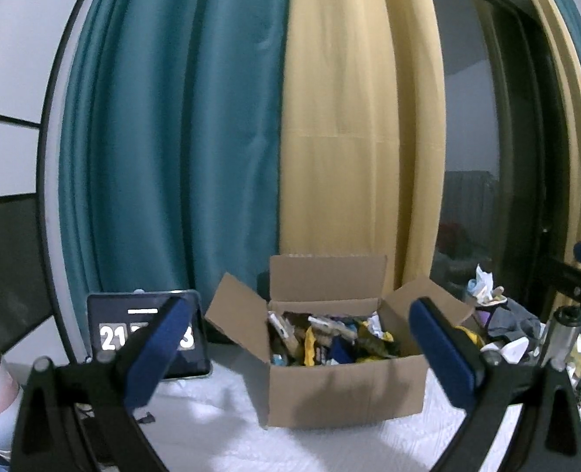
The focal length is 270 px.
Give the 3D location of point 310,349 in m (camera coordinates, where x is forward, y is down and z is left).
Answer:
(0.450, 0.204, -0.035)

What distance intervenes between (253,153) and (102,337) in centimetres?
49.8

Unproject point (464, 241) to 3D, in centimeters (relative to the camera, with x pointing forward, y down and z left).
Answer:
(110.8, 3.6, -84.4)

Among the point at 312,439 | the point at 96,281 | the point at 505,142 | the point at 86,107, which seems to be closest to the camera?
the point at 312,439

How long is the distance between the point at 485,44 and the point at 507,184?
734mm

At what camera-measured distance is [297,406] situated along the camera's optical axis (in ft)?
1.156

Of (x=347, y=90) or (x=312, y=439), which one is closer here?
(x=312, y=439)

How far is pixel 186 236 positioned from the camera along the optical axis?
524 millimetres

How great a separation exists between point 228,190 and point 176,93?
9.22 inches

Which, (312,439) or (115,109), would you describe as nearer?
(312,439)

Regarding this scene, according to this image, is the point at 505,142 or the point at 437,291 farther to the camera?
the point at 505,142

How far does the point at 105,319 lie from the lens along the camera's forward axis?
411mm

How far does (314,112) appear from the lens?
49.6 centimetres

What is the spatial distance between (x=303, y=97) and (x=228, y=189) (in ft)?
0.794

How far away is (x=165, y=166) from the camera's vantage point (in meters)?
0.491

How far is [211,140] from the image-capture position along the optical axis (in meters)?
0.458

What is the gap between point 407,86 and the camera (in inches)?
20.05

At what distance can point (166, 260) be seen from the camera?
52.9cm

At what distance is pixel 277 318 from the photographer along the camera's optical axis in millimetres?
450

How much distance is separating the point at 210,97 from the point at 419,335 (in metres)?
0.495

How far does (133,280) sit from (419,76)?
0.780m

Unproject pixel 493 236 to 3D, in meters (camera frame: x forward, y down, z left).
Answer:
(1.064, 0.017, -1.021)

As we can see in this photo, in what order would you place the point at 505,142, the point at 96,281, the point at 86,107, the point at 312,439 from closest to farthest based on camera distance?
the point at 312,439 → the point at 86,107 → the point at 96,281 → the point at 505,142
